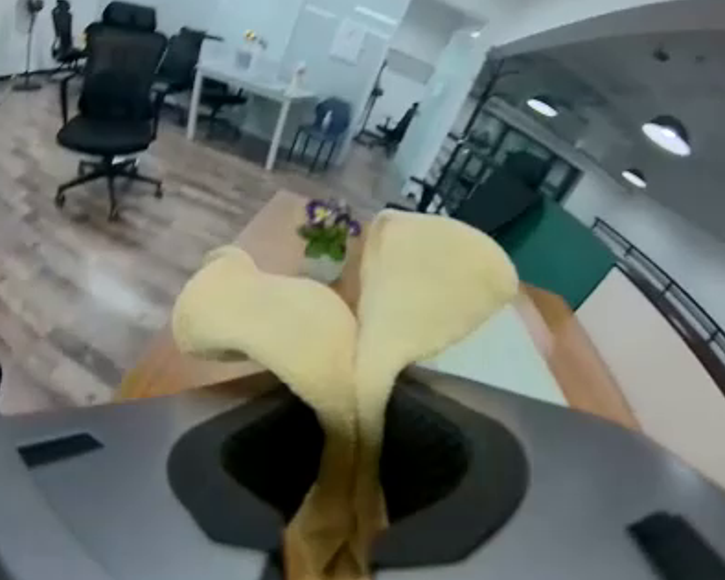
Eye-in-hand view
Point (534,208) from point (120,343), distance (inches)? approx. 77.8 inches
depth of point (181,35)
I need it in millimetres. approx. 1962 millimetres
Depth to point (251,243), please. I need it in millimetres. approx. 511 millimetres
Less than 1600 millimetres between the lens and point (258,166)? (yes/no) no
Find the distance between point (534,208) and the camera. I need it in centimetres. approx. 129.4 centimetres
